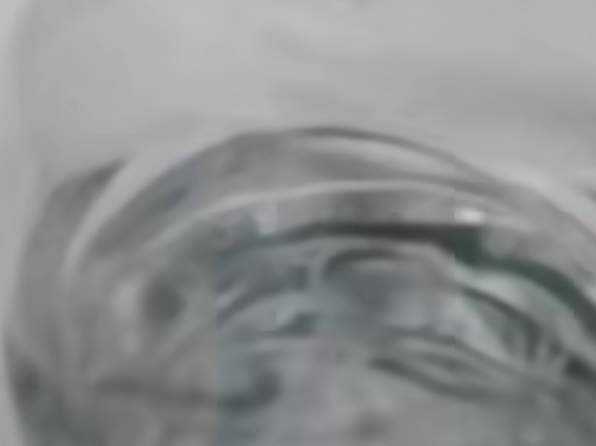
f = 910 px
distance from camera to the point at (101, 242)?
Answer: 241 millimetres
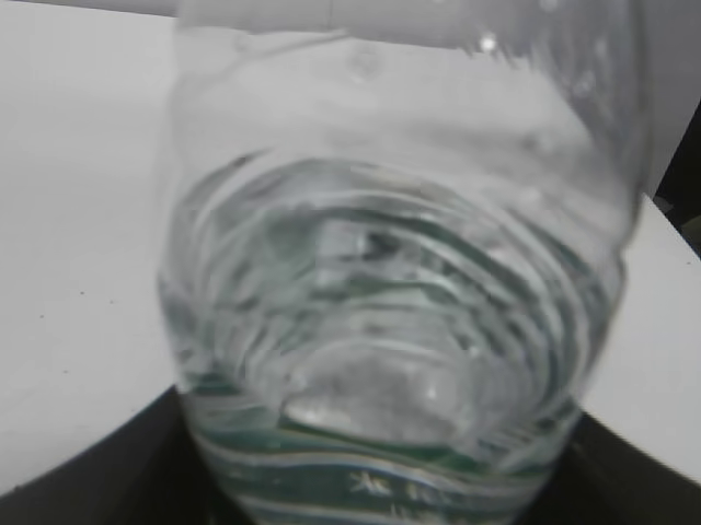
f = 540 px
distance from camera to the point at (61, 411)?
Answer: 142 millimetres
